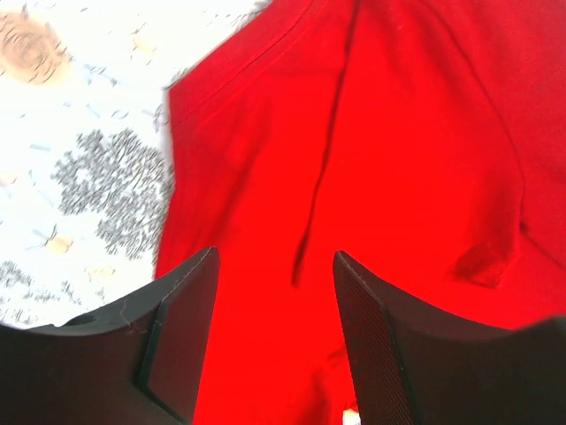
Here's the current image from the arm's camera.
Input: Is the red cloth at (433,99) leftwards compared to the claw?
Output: nope
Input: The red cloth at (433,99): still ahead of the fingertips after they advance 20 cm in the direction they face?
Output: nope
